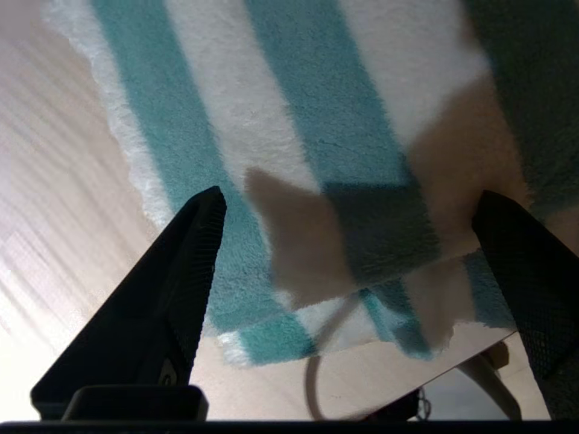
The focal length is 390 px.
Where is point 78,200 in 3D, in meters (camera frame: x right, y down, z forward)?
(-0.126, -0.010, 0.242)

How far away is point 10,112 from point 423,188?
23.8 centimetres

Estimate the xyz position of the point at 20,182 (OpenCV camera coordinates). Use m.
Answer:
(-0.163, -0.021, 0.249)

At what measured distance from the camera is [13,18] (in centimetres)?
21.9

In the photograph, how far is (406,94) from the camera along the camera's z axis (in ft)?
0.437

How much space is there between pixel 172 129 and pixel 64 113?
0.108 meters

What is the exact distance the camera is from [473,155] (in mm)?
129

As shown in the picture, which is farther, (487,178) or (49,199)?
(49,199)

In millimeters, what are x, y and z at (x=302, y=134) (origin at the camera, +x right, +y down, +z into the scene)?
(5, -31, 147)

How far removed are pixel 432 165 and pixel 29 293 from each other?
0.896ft

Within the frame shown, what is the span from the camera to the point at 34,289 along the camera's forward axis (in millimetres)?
270

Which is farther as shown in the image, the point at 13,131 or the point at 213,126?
the point at 13,131

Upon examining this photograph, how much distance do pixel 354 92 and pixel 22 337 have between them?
0.943ft

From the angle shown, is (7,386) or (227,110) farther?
(7,386)

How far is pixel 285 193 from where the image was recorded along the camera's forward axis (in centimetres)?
15.2

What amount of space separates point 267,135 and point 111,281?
0.160 m

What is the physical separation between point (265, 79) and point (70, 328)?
22.5cm

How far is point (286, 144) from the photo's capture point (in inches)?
5.92

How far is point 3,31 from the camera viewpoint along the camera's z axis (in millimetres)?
223

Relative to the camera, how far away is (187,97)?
0.516 ft

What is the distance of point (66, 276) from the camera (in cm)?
26.0
